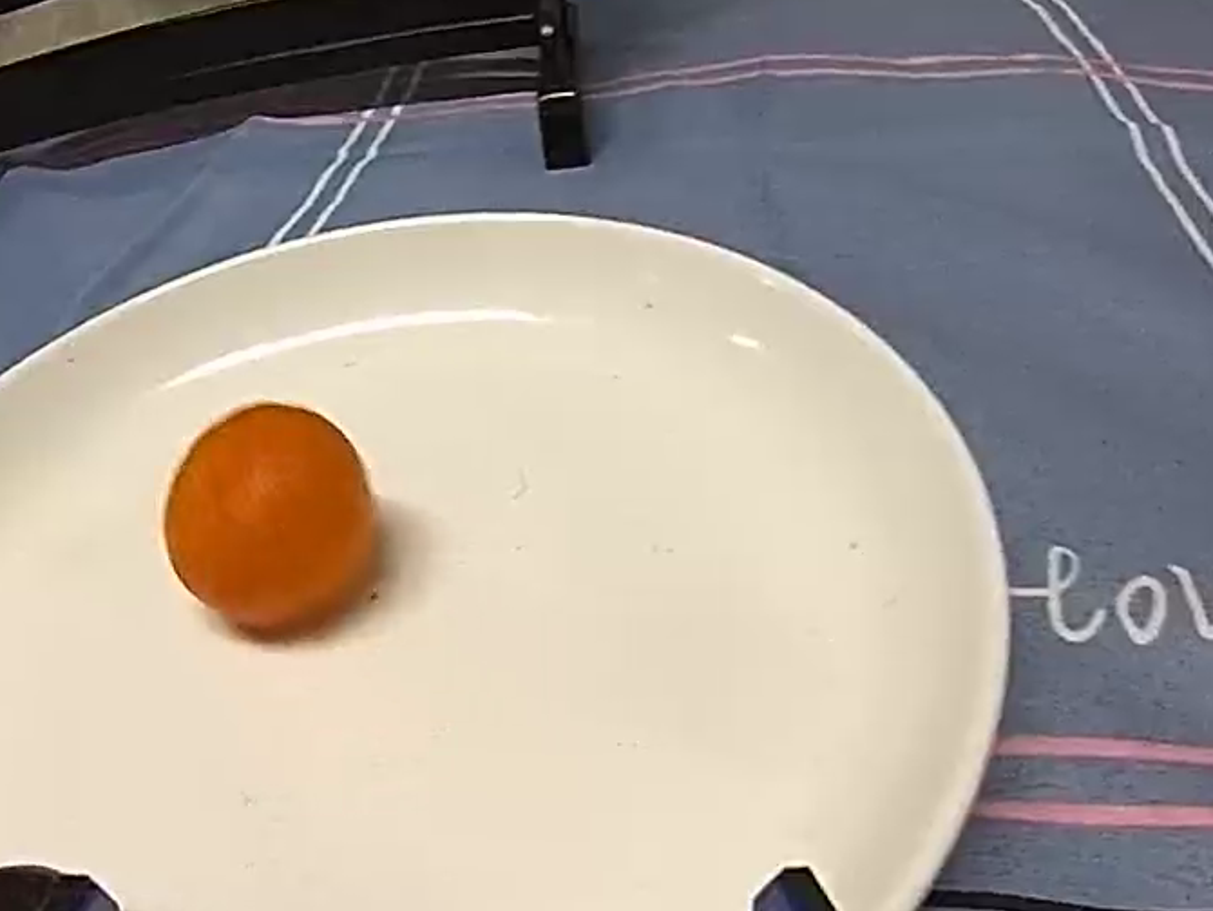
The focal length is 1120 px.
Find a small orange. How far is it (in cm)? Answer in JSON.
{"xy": [272, 522], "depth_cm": 21.2}
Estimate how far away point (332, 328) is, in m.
0.29
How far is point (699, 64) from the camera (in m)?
0.42
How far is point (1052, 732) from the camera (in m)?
0.18
